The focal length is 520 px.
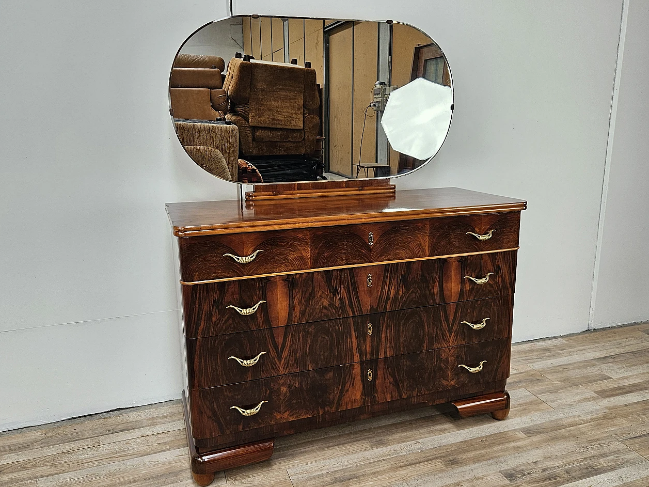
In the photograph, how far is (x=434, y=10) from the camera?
7.14 ft

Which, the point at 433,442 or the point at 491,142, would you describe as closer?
the point at 433,442

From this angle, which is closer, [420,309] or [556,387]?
[420,309]

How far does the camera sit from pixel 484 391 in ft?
6.60

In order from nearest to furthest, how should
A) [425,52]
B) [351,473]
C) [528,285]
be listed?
[351,473] → [425,52] → [528,285]

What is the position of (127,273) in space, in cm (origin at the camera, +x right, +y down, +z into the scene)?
(-76, 12, 202)

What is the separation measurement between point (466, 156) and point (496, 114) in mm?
238

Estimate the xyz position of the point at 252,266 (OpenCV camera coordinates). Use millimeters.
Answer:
(-216, 68, 1567)

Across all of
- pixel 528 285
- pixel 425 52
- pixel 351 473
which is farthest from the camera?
pixel 528 285

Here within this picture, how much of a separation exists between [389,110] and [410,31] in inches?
12.5

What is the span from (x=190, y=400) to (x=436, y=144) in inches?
52.4

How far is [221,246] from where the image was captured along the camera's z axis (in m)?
1.52

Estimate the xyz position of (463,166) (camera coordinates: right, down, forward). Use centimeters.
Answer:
(63, -35, 238)

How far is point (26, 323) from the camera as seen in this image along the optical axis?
6.33 ft

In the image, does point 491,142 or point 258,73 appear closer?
point 258,73

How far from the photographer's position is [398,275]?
1.75 m

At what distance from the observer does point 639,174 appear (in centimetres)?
270

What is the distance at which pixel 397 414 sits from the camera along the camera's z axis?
2070 mm

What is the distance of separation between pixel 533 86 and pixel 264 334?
1.71 meters

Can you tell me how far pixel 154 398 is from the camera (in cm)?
215

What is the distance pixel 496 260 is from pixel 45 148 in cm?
165

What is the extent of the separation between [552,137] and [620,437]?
1350 millimetres

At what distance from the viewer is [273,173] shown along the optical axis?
1.89 m
